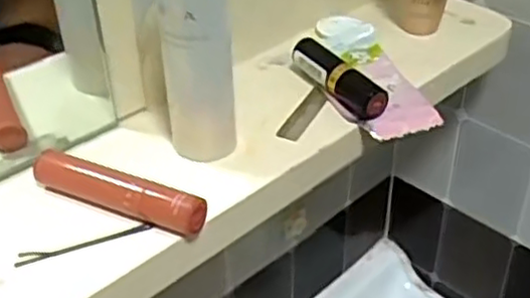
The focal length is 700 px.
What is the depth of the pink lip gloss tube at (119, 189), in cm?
32.7
